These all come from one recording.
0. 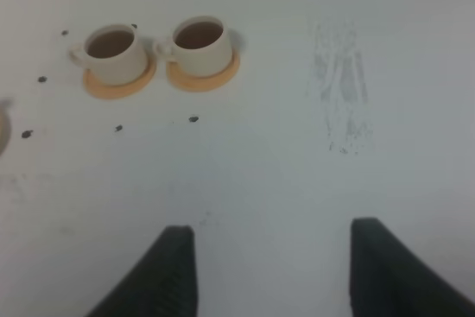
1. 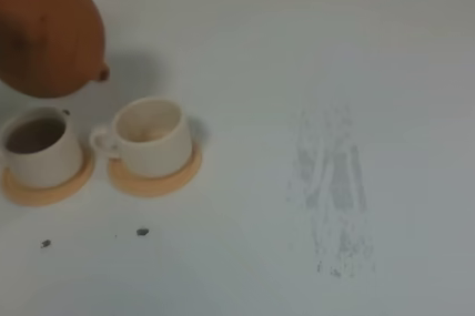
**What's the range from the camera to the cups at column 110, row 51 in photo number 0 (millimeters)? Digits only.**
519

